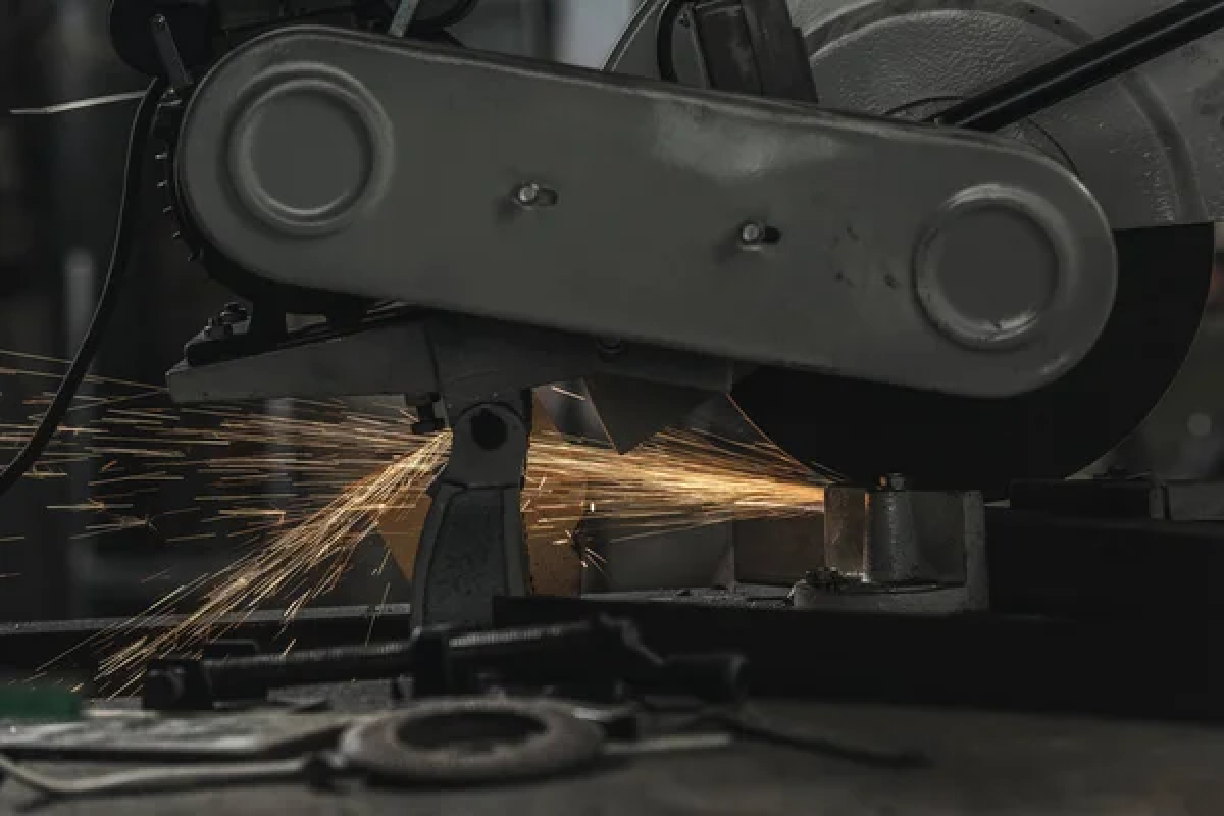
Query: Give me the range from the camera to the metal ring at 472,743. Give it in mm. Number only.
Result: 967
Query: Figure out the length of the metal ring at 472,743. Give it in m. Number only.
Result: 0.120
